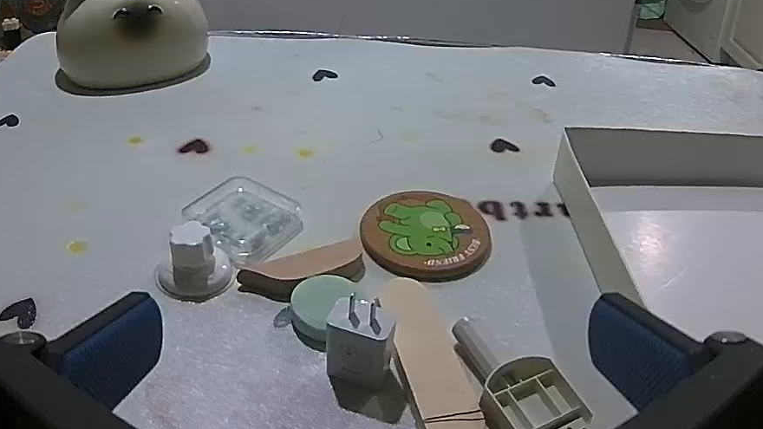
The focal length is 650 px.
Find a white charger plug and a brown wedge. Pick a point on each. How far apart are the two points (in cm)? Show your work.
White charger plug: pixel (360, 346), depth ≈ 34.4 cm
Brown wedge: pixel (301, 263), depth ≈ 43.4 cm
Gap in the image plane ≈ 5.2 cm
Depth gap = 43.4 - 34.4 = 9.0 cm
Total distance = sqrt(gap in the image plane^2 + depth gap^2) = sqrt(5.2^2 + 9.0^2) = 10.4 cm
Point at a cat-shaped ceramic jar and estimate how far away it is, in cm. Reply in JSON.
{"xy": [132, 34], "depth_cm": 64.0}
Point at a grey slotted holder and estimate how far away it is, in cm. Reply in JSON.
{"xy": [535, 405], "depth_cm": 33.5}
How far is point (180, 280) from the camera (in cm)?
41.5
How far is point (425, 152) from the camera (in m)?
0.594
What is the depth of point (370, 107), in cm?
66.2
